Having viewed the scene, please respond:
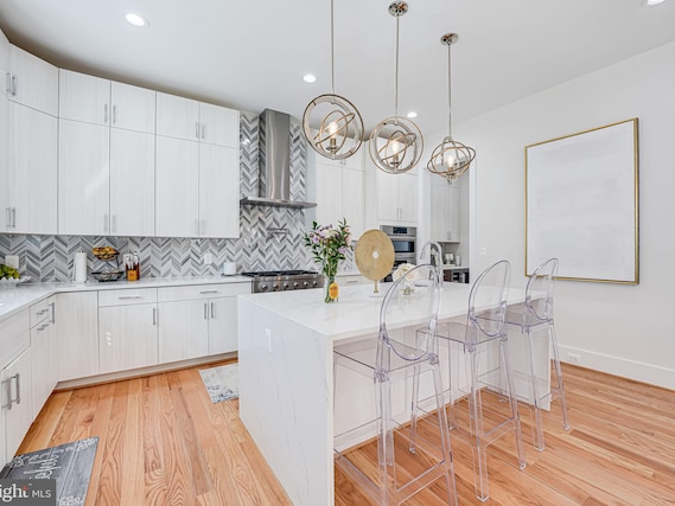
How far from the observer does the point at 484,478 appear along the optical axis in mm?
1619

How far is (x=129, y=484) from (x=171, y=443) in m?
0.35

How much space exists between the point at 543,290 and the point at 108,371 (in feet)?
12.0

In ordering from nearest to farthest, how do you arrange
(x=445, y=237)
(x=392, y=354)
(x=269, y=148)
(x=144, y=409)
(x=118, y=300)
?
(x=392, y=354)
(x=144, y=409)
(x=118, y=300)
(x=269, y=148)
(x=445, y=237)

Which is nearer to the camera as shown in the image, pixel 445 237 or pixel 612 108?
pixel 612 108

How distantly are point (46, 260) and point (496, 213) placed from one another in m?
4.77

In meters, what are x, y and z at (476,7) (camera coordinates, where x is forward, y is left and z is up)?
(2.22, -0.97, 1.70)

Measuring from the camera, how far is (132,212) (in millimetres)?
3300

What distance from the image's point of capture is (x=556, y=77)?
3142 millimetres

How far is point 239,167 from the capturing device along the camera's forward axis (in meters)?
3.85

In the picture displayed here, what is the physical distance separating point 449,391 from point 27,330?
109 inches

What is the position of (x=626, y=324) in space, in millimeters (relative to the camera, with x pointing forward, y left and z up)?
(2849, -2648, -650)

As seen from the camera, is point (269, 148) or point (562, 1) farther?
point (269, 148)

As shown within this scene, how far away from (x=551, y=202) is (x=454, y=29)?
2.00 metres

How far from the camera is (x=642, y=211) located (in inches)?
108

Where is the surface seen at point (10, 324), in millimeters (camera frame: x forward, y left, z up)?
(1821, 1722, -377)

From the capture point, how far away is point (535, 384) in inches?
87.2

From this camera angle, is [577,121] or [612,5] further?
[577,121]

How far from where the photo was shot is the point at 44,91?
2842 mm

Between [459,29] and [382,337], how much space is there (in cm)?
243

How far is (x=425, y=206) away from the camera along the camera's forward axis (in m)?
4.85

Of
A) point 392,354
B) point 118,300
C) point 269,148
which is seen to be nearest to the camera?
point 392,354

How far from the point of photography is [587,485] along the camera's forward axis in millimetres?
1597
